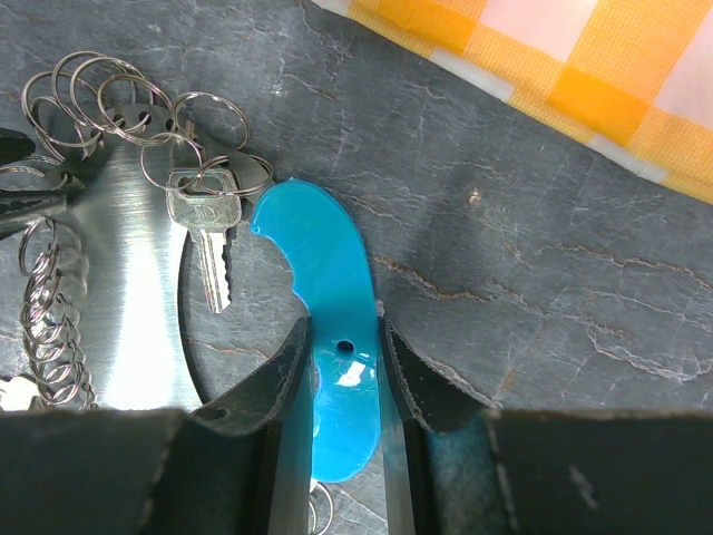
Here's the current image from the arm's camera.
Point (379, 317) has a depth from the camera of 15.0 centimeters.
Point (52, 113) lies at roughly 14.5 centimeters from the camera.
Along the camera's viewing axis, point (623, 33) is 10.9 centimeters out.
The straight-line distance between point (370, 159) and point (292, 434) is 8.6 centimeters.
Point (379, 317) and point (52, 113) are 13.0 centimeters apart.
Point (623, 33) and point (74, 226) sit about 18.2 centimeters from each other.
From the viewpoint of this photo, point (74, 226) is 15.6 centimeters away.
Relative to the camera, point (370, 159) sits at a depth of 13.5 centimeters.
